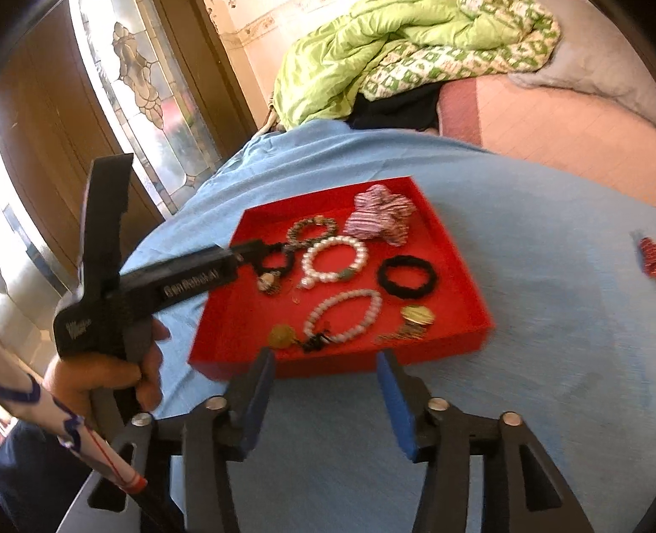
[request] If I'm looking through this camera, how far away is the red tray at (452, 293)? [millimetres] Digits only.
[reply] 210
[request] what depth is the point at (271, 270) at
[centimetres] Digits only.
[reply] 28
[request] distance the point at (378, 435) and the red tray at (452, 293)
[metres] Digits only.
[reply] 0.13
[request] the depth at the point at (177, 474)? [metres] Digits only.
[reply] 0.14
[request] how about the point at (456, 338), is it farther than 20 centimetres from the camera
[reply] No.
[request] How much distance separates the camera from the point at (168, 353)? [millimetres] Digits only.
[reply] 237
